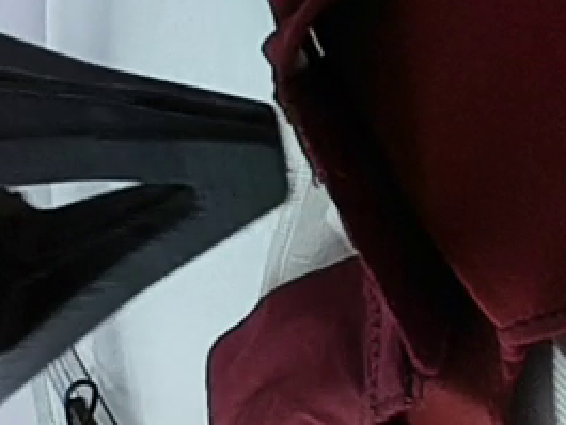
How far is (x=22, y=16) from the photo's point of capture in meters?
0.487

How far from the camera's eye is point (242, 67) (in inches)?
9.60

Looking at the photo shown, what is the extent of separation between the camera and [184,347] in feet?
1.135

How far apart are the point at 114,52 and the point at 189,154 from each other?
0.268 meters

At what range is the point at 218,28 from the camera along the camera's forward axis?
0.833 ft

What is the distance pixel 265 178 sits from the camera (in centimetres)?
12.2

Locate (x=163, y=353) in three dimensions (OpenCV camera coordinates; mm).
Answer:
(-63, 74, 378)

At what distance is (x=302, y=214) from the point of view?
0.219 m

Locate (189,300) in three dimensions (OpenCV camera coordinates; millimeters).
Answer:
(-42, 39, 328)

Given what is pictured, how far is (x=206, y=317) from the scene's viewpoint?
31.3 cm

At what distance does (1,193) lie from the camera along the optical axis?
0.142 meters

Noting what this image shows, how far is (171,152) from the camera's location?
0.378ft

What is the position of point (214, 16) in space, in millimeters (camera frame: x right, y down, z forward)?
(-25, -70, 256)
